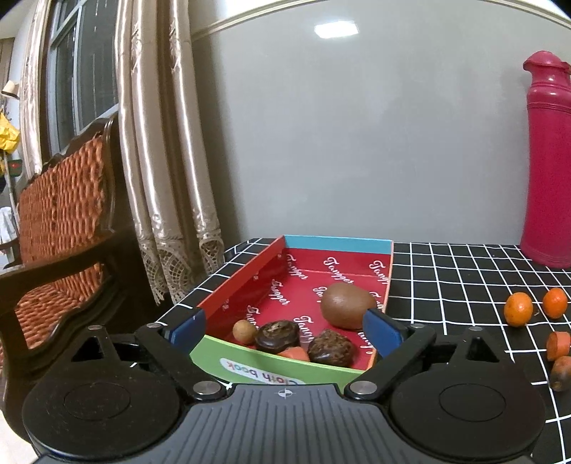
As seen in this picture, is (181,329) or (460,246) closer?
(181,329)

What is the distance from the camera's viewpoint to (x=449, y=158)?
16.49 inches

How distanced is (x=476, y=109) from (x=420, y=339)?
51.1cm

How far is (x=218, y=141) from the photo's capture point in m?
0.60

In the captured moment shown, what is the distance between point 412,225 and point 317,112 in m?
0.30

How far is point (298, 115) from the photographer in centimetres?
50.7

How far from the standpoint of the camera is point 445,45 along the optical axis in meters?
0.33

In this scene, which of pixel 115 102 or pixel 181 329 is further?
pixel 115 102

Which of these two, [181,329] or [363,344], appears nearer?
[181,329]

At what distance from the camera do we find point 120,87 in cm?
44.8

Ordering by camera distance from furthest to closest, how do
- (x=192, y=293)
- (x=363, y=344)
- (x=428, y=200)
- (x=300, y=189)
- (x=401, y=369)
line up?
(x=300, y=189) > (x=428, y=200) > (x=192, y=293) > (x=363, y=344) > (x=401, y=369)

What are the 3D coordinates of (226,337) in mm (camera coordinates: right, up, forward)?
(-64, -101, 278)

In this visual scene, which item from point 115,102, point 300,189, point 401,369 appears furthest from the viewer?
point 115,102

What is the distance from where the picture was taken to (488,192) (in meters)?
0.40

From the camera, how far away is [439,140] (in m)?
0.42

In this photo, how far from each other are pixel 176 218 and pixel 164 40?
1.459 ft

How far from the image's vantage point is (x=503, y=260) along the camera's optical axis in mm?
346

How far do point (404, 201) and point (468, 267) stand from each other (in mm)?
190

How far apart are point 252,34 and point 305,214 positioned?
0.45 meters

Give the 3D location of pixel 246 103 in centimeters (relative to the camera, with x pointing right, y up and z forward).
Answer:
(-8.8, 32.2, 53.9)

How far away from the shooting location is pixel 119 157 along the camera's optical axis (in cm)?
58.1

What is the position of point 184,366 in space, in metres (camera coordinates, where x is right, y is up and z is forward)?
(-0.029, -0.035, 0.068)

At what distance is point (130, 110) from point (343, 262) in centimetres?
55.0
